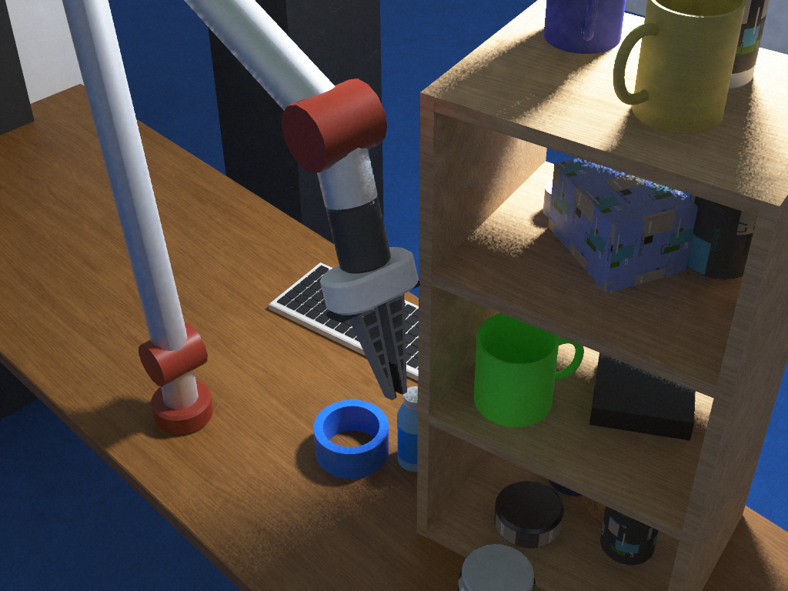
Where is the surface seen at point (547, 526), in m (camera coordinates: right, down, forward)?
(0.187, 0.282, 1.383)

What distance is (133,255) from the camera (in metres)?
1.418

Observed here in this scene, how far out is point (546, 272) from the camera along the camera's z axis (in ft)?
3.815

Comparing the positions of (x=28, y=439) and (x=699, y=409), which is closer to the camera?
(x=699, y=409)

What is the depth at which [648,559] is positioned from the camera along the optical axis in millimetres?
1380

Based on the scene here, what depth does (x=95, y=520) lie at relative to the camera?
2304 millimetres

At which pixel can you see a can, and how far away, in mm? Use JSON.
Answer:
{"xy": [529, 514], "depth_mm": 1397}

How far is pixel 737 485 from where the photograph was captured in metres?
1.304

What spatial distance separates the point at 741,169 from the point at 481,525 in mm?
654

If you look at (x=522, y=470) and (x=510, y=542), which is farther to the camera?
(x=522, y=470)

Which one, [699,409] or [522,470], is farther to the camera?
[522,470]

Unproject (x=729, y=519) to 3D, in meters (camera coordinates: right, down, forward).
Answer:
(0.398, 0.265, 1.347)

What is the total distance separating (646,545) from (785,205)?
1.891 feet

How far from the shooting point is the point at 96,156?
2.128m

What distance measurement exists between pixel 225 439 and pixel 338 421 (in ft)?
0.521

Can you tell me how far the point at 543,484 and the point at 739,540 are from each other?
0.835 feet

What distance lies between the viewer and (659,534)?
1.416 meters

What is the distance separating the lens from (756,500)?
2.331 meters
